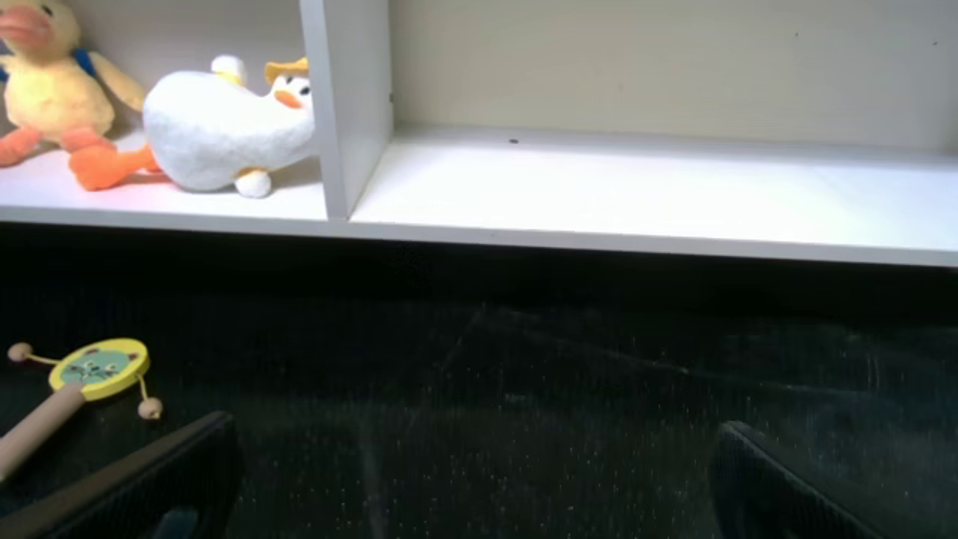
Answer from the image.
Estimate how much forward motion is left before the fingertips draw even with the yellow plush duck at (62, 113).
A: 0.194 metres
B: 0.297 metres
Answer: B
Where's the yellow plush duck at (62, 113) relative to the claw, left or right?
A: right
B: left
Answer: B
For the gripper to line up with the yellow plush duck at (62, 113), what vertical move in the gripper's frame is needed?
Answer: up: 0.008 metres
